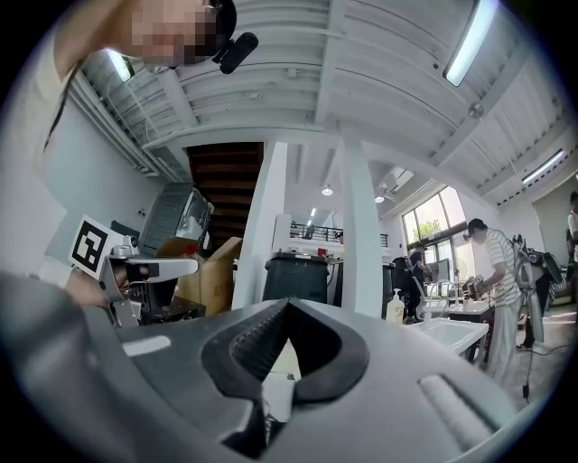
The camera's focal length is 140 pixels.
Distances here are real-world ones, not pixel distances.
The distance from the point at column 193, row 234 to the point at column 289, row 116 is 1.85 meters.
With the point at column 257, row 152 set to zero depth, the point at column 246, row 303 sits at -0.75 meters.
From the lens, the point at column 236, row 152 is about 1.78 meters away.
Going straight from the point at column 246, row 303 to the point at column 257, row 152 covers 1.88 meters.
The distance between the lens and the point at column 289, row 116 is 1.36 meters.
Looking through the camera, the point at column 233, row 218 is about 2.57 meters away.
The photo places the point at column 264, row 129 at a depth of 1.39 meters.
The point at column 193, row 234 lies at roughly 1.48 meters from the camera.
